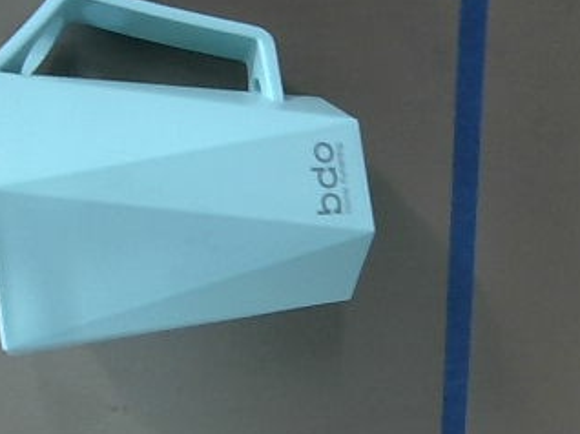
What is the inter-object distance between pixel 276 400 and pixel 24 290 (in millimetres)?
135

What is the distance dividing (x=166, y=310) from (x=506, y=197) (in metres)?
0.147

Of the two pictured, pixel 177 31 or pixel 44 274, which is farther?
pixel 177 31

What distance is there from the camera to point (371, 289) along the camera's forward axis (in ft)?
1.036

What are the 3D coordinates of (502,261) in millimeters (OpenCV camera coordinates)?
(79, 17, 324)

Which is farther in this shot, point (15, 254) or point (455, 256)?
point (455, 256)

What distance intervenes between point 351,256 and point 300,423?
0.344ft

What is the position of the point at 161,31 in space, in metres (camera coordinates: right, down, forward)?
(-0.041, -0.059, 0.268)

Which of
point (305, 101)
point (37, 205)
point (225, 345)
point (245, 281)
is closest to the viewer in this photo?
point (37, 205)

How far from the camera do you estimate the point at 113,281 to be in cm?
21.8

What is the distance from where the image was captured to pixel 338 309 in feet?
1.032

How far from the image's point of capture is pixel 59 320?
0.216 meters

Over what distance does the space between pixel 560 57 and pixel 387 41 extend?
2.50 inches

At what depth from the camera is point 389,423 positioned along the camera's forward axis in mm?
331

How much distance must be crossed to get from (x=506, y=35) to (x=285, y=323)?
5.00 inches

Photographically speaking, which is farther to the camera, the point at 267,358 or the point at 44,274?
the point at 267,358

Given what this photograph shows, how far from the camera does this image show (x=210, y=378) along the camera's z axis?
1.018 feet

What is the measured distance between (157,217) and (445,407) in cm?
16.8

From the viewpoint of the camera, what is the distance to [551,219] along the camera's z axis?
0.325 m

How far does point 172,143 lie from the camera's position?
225 millimetres

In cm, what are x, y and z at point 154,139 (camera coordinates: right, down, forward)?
(-3.6, -2.1, 22.4)

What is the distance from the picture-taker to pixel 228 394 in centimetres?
31.4

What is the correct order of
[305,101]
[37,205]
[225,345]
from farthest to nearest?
[225,345] > [305,101] > [37,205]
